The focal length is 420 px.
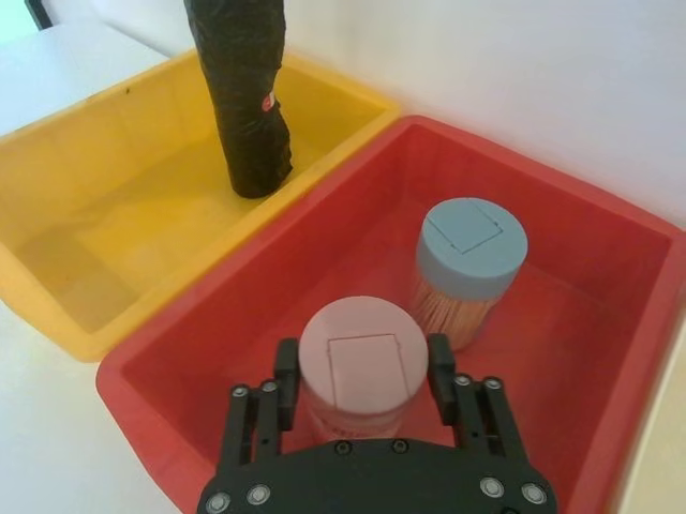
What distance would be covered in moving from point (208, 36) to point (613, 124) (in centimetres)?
24.1

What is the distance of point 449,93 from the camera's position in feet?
1.024

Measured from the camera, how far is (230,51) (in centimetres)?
23.8

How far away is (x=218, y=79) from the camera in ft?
0.838

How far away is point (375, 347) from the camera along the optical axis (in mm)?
160

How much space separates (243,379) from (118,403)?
0.085m

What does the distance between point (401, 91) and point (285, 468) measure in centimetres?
30.4

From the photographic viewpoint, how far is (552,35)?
24.4cm

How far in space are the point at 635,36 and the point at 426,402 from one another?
0.737 ft

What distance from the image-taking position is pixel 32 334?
0.267 m

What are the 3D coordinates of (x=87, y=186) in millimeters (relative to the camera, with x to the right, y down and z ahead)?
(-202, -55, 328)

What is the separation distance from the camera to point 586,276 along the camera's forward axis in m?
0.279

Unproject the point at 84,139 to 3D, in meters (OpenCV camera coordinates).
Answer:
(-0.195, -0.088, 0.311)

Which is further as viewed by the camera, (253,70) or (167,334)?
(253,70)

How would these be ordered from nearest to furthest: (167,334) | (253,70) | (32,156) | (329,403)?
1. (329,403)
2. (167,334)
3. (253,70)
4. (32,156)

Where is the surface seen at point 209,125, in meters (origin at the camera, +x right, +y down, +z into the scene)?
(-0.123, -0.120, 0.382)

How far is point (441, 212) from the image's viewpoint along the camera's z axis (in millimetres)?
209

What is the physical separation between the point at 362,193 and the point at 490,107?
0.113 meters

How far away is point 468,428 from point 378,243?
0.629 ft

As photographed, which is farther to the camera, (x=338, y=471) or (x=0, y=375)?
(x=0, y=375)

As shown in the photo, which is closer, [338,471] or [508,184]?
[338,471]

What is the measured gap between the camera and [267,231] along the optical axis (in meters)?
0.224

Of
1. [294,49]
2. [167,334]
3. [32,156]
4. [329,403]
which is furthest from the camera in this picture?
[294,49]
